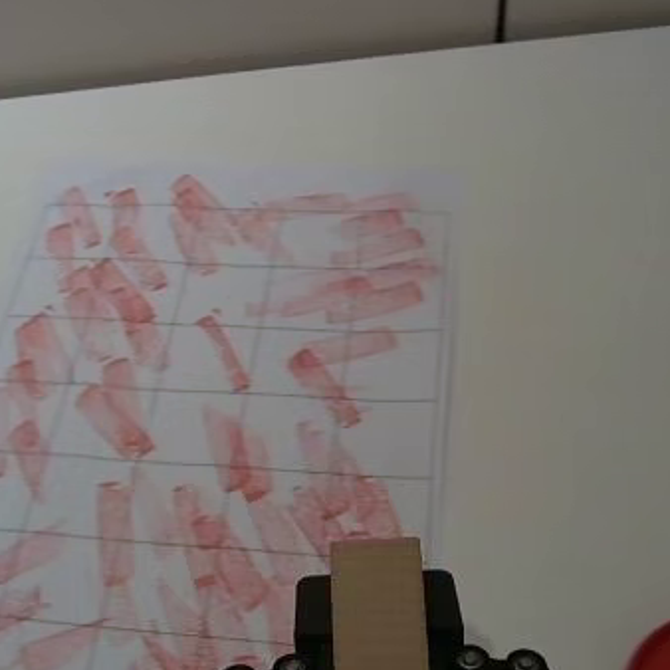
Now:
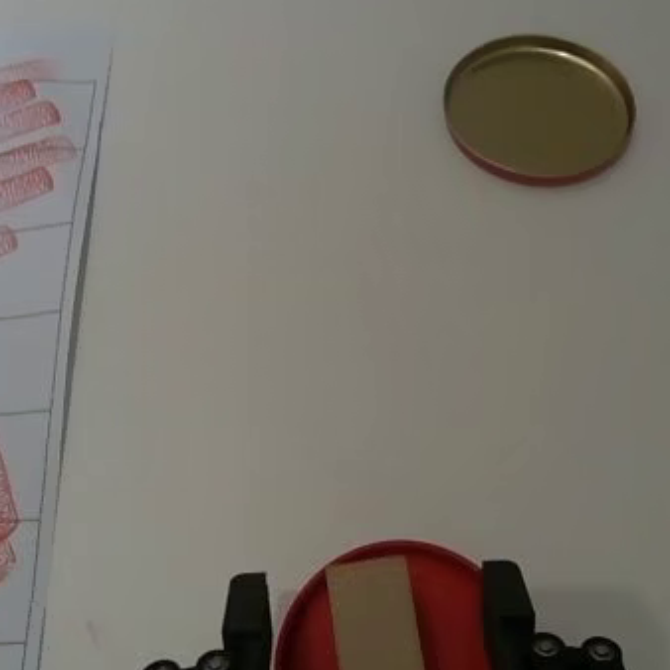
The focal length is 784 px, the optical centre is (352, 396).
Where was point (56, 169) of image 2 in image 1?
[423, 284]
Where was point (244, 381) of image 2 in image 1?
[581, 471]
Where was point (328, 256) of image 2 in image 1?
[644, 375]
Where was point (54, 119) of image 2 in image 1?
[419, 243]
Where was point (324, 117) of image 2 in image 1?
[637, 258]
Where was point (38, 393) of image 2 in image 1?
[419, 463]
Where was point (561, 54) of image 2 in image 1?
out of view
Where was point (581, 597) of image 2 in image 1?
out of view
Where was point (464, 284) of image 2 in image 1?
out of view
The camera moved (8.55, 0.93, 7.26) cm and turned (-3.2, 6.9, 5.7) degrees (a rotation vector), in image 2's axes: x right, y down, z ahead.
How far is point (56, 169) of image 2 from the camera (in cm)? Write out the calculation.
Same point in image 1: (423, 284)
Lens distortion: small
Without the rotation = (423, 284) rotated by (3.2, -6.9, -5.7) degrees = (315, 237)
Parallax in x = 315 - 56 = 259 px
Pixels from centre = 315 - 352 = -37 px
Depth = (focal length * move right - pixels from centre * move ahead) / parallax = (784 * 8.55 - (-37) * 7.26) / 259 = (6703.2 - (-268.62)) / 259 = 6971.82 / 259 = 26.9 cm
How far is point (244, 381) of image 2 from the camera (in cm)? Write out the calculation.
Same point in image 1: (581, 471)
Lens distortion: small
Without the rotation = (581, 471) rotated by (3.2, -6.9, -5.7) degrees = (485, 408)
Parallax in x = 485 - 244 = 241 px
Pixels from centre = 485 - 352 = 133 px
Depth = (focal length * move right - pixels from centre * move ahead) / parallax = (784 * 8.55 - 133 * 7.26) / 241 = (6703.2 - 965.58) / 241 = 5737.62 / 241 = 23.8 cm
